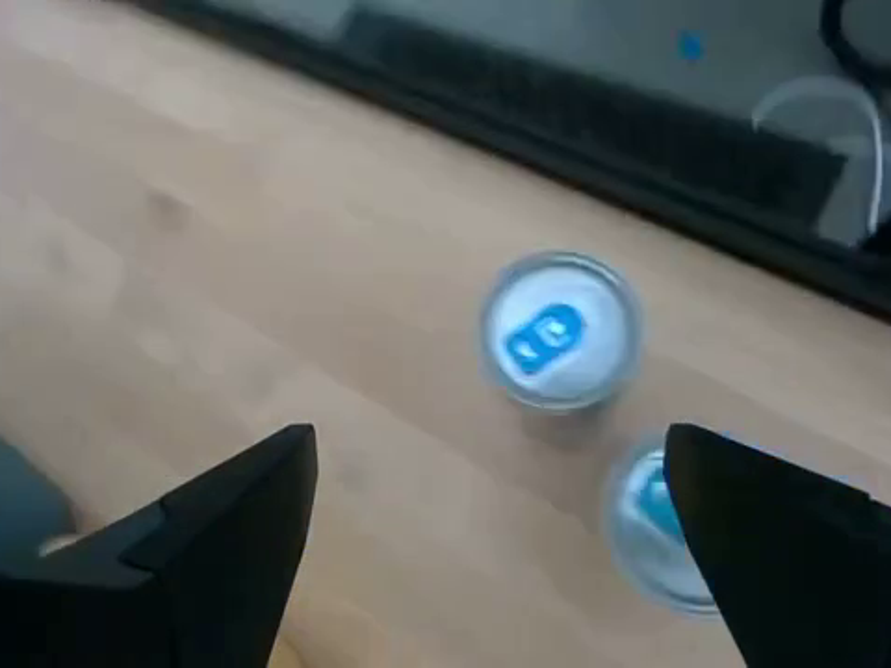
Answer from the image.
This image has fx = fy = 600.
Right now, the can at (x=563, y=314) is 8.7 centimeters from the gripper tips.
